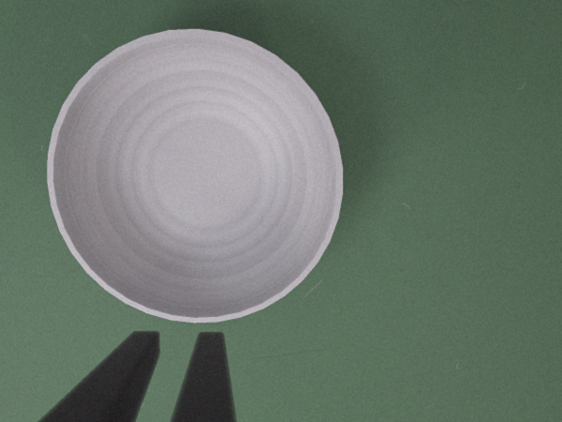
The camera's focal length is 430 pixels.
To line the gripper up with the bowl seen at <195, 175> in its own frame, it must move 1 in up.
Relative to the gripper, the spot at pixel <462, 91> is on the right.
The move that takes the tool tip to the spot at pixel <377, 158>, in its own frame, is 4 in right, 2 in up and 6 in forward.
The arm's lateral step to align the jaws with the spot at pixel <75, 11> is 3 in left.
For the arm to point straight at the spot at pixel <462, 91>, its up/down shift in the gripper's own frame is 3 in up.
